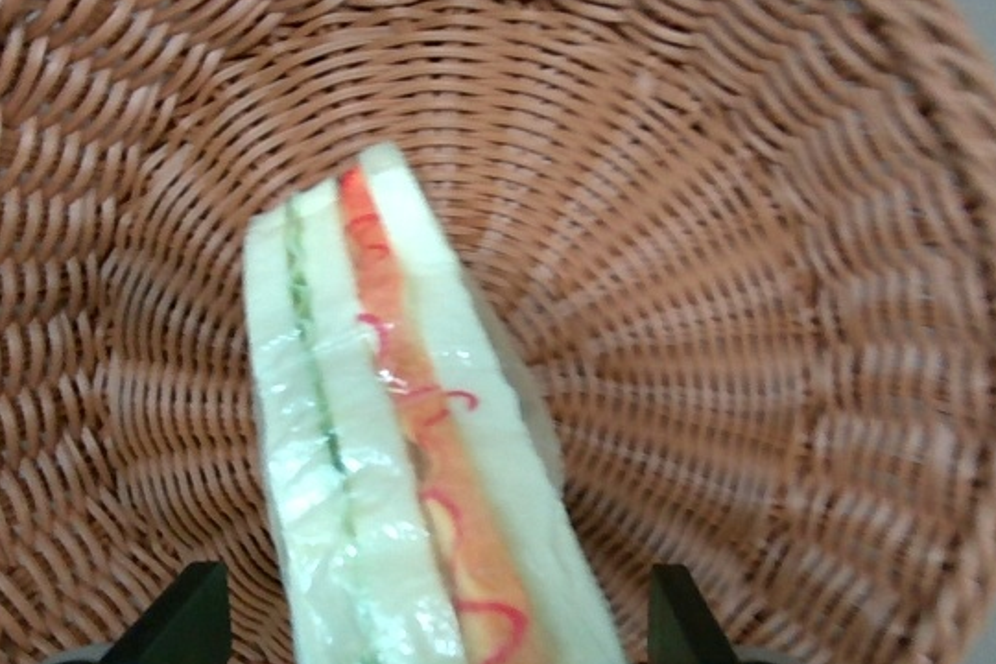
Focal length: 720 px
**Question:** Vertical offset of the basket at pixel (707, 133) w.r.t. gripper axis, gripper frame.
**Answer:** About 4.1 inches up.

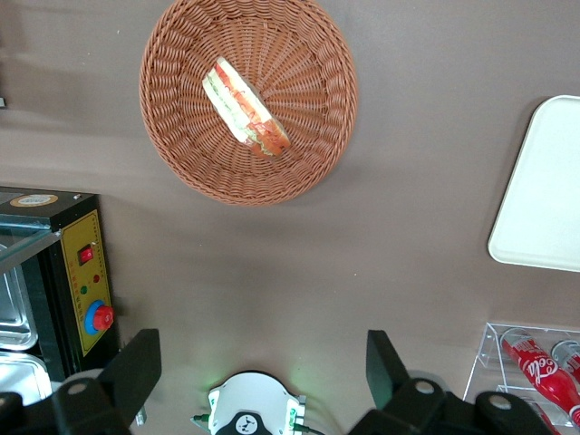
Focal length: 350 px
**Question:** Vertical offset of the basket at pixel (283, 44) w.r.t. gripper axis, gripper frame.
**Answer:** About 9.5 inches up.

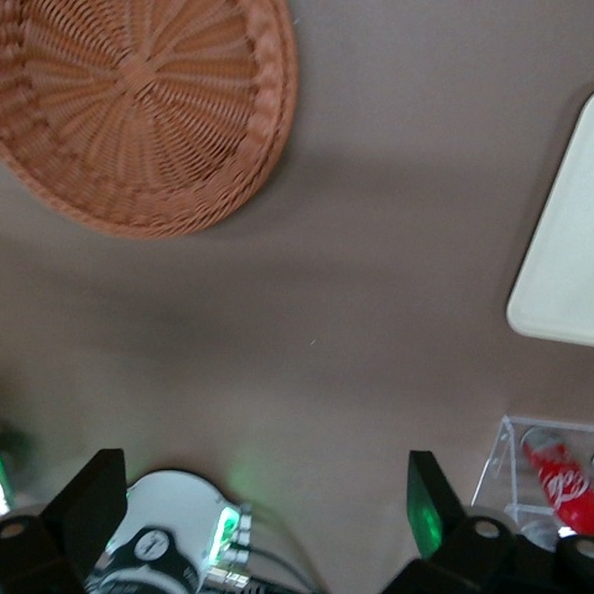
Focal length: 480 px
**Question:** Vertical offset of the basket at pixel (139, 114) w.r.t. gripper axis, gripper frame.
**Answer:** About 7.1 inches up.

